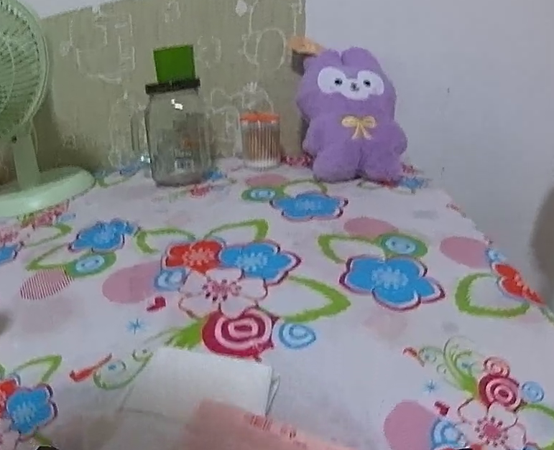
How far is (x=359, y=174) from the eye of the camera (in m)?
0.57

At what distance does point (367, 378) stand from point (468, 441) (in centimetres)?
6.8

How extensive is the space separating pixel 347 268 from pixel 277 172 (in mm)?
292

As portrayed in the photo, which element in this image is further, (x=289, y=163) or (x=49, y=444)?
(x=289, y=163)

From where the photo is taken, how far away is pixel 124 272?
14.13 inches

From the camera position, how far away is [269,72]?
662mm

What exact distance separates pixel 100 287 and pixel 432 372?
0.846 ft

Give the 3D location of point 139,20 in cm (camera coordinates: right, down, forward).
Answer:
(-20.4, -33.2, 62.1)

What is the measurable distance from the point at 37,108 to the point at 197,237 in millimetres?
291

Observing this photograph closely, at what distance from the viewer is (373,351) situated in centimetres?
25.4

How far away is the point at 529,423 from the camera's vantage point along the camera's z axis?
0.629 feet

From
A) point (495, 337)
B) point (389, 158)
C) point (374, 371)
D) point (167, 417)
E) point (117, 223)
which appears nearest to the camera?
point (167, 417)

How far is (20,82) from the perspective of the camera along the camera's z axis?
454 millimetres

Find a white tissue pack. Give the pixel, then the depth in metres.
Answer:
(187, 409), 0.184 metres

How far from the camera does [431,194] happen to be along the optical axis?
1.734ft

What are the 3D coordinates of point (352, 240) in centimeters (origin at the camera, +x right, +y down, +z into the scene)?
(6.9, 1.3, 40.3)

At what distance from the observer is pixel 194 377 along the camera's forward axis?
205mm

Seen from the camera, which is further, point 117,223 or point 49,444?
point 117,223
